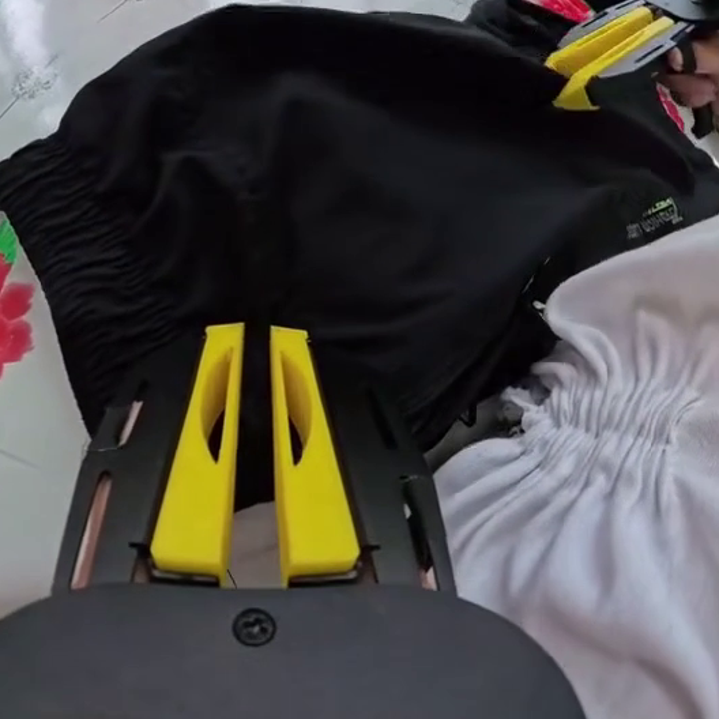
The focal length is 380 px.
Need depth of the surface at (61, 444) from the camera. (Unit: cm)
18.2 cm.
If you measured from the camera, would the surface at (158, 598) or the surface at (27, 345) be closer?
The surface at (158, 598).
Okay, the surface at (127, 595) versus the surface at (59, 470): which one's closer to the camera?
The surface at (127, 595).
At what distance from the camera does the surface at (60, 384) appear? (Unit: cm)
18.6 cm.
depth of the surface at (38, 458)
(Unit: cm)
17.6 cm.
